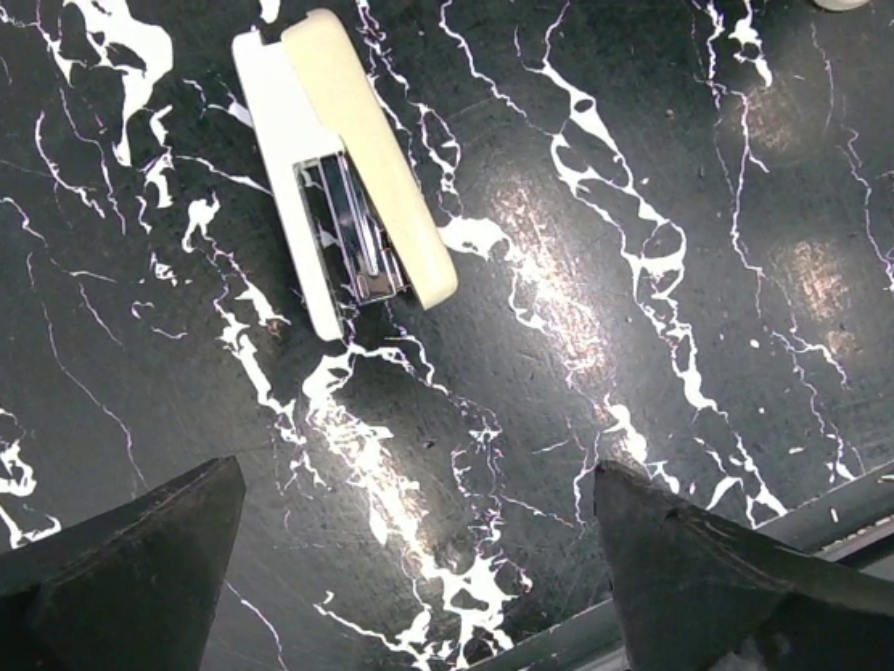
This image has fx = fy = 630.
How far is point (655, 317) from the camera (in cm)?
25.8
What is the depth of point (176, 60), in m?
0.223
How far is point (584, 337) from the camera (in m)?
0.257
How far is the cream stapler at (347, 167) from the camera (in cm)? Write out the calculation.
True span ≈ 4.5 cm
Endpoints: (272, 192), (399, 150)
Span in pixels = sqrt((399 - 272)^2 + (192 - 150)^2) = 134 px
Depth = focal length * true span / span in pixels = 630 * 4.5 / 134 = 21.2 cm
